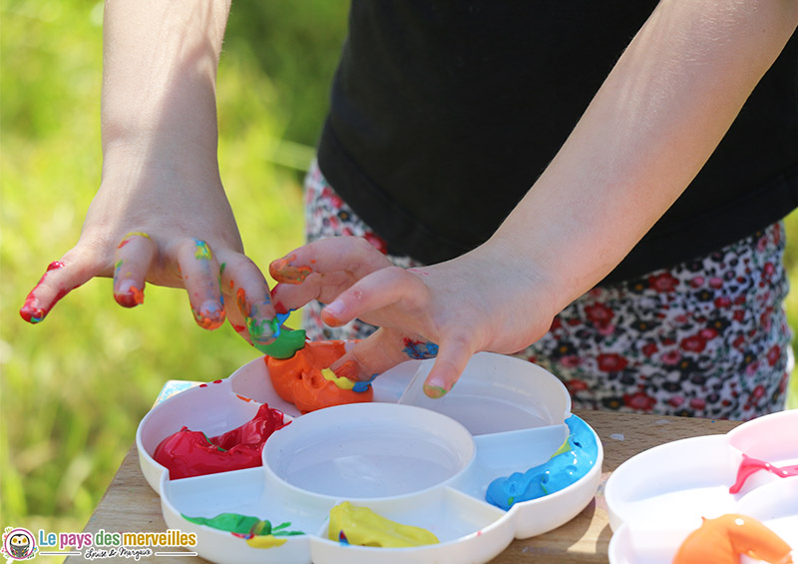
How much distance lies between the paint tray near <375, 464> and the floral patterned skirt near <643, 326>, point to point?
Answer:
7.7 inches
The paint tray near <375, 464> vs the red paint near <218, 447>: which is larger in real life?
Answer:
The paint tray
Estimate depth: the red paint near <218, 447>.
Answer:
19.5 inches
